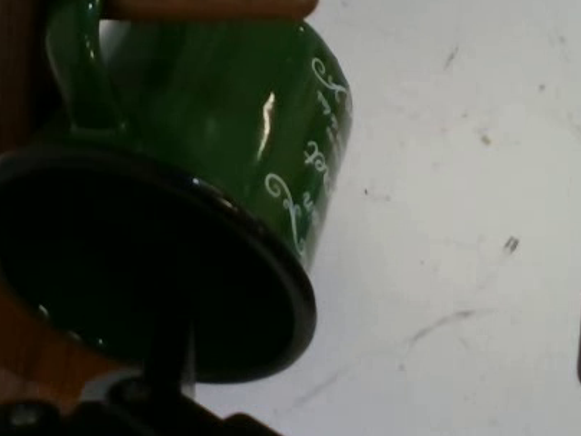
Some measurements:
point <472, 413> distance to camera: 32.6 cm.
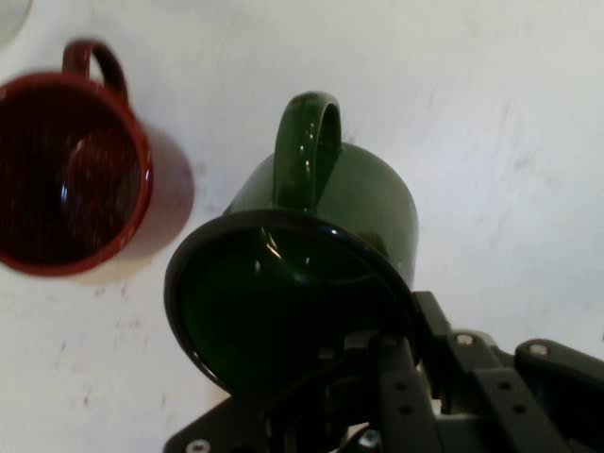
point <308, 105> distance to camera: 16.6 cm.
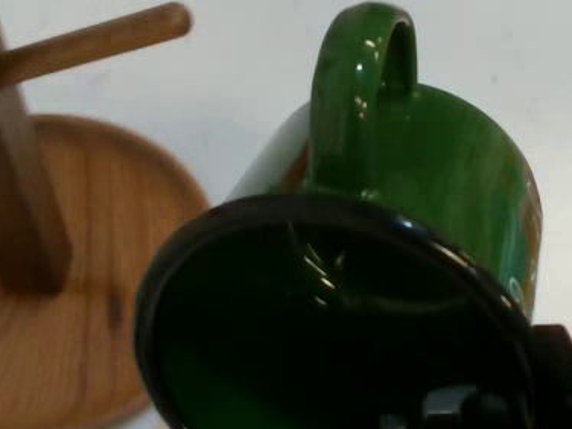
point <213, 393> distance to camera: 20.5 cm.
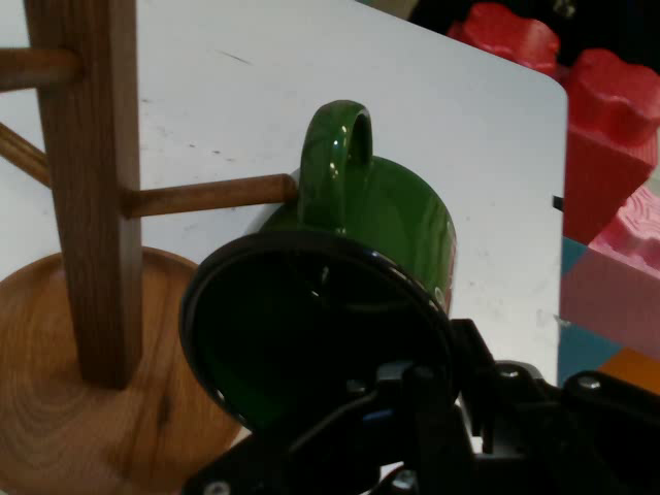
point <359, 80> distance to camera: 56.2 cm.
